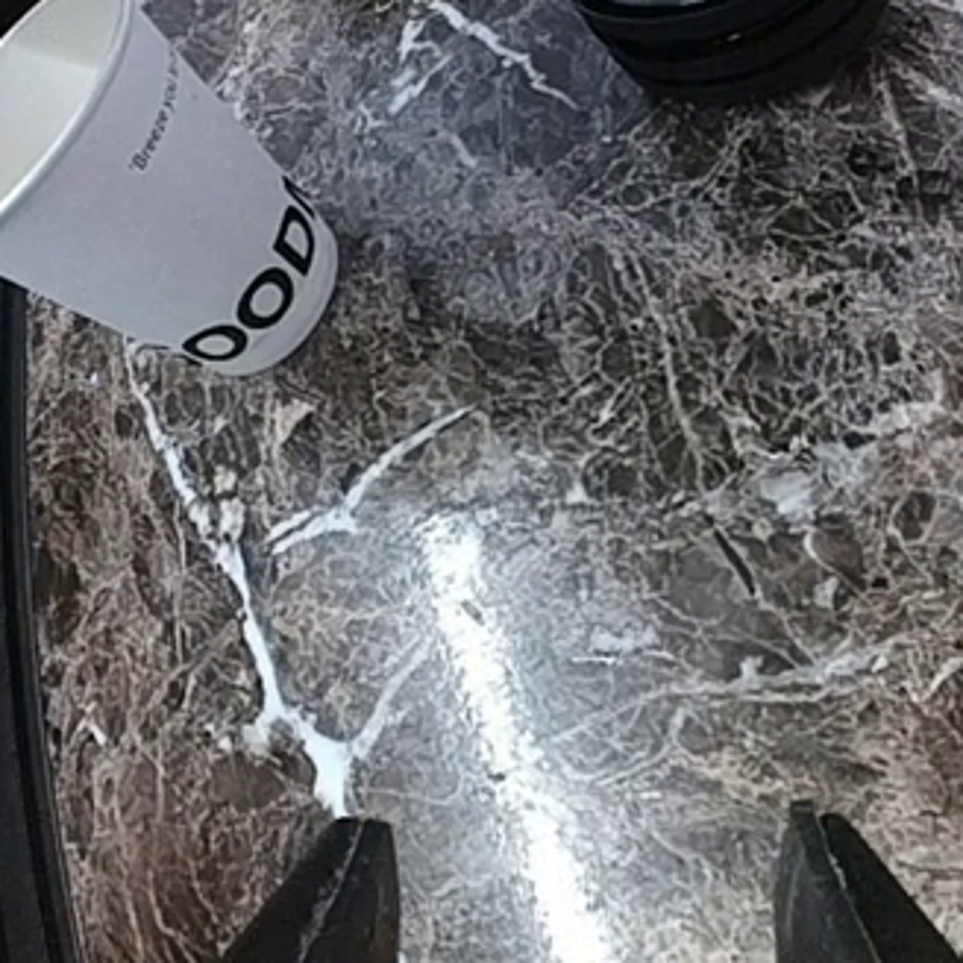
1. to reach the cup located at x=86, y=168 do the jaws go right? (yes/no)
No
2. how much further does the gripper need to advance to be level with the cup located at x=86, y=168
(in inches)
6 inches
